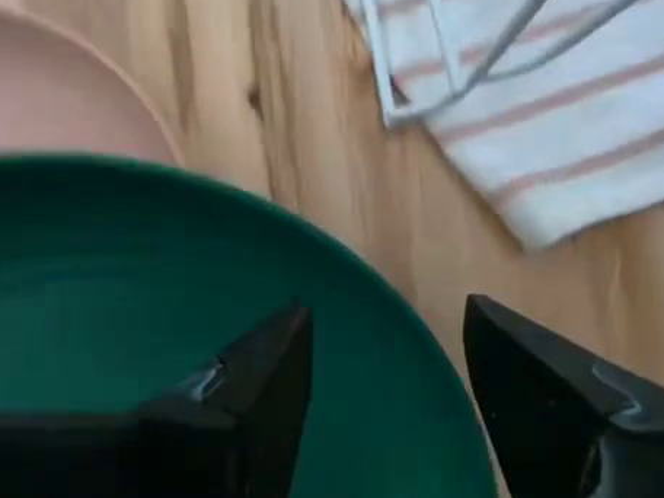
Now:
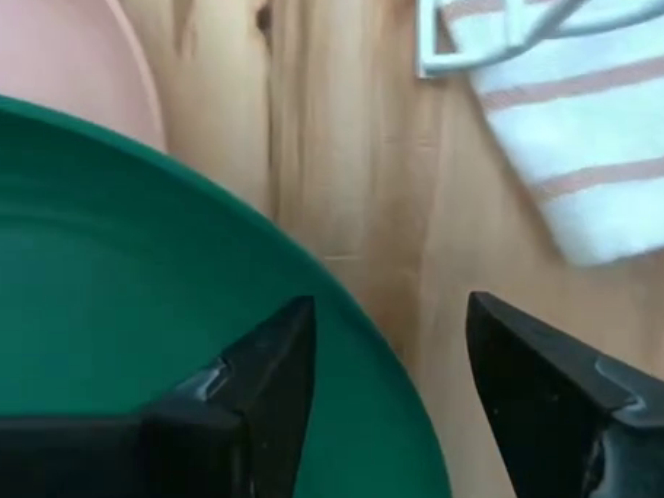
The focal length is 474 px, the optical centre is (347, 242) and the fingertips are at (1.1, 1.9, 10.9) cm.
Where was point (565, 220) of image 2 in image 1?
[518, 215]
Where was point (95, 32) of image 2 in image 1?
[109, 103]
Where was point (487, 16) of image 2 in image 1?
[431, 76]
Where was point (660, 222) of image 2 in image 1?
[586, 207]
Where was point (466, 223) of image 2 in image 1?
[440, 235]
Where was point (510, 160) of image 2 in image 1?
[467, 179]
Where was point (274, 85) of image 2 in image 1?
[269, 146]
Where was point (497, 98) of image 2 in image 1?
[448, 135]
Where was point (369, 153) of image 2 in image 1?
[353, 192]
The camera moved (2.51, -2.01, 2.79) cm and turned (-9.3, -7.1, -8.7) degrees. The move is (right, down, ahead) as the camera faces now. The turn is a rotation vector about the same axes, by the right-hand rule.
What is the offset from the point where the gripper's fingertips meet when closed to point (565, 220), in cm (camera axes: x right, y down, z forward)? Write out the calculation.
Same point in image 1: (518, 215)
Lens distortion: small
Without the rotation = (518, 215) rotated by (9.3, 7.1, 8.7) degrees = (600, 166)
Shift in y = 166 − 220 = -54 px
Pixels from centre = 166 − 242 = -76 px
Depth = (focal length × move down − pixels from centre × move ahead) / shift = (474 × (-2.01) − (-76) × 2.79) / (-54) = (-952.74 − (-212.04)) / (-54) = -740.7 / (-54) = 13.7 cm
Right of the camera = (x − centre x) × depth / focal length = (565 − 347) × 13.7 / 474 = 6.3 cm
Down from the camera = (y − centre y) × depth / focal length = (220 − 242) × 13.7 / 474 = -0.6 cm
From the fingertips = (right, down, depth) − fingertips = (6.3, -0.6, 13.7) − (1.1, 1.9, 10.9) = (5.2, -2.5, 2.8) cm
Between the fingers? no
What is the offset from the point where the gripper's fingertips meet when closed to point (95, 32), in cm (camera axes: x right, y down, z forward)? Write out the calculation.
Same point in image 1: (109, 103)
Lens distortion: small
Without the rotation = (109, 103) rotated by (9.3, 7.1, 8.7) degrees = (195, -7)
Shift in x = 195 − 95 = 100 px
Pixels from centre = 195 − 347 = -152 px
Depth = (focal length × move right − pixels from centre × move ahead) / shift = (474 × 2.51 − (-152) × 2.79) / 100 = (1189.74 − (-424.08)) / 100 = 1613.82 / 100 = 16.1 cm
Right of the camera ≈ -8.7 cm
Down from the camera ≈ -7.2 cm
From the fingertips = (right, down, depth) − fingertips = (-8.7, -7.2, 16.1) − (1.1, 1.9, 10.9) = (-9.8, -9.1, 5.2) cm
Between the fingers? no
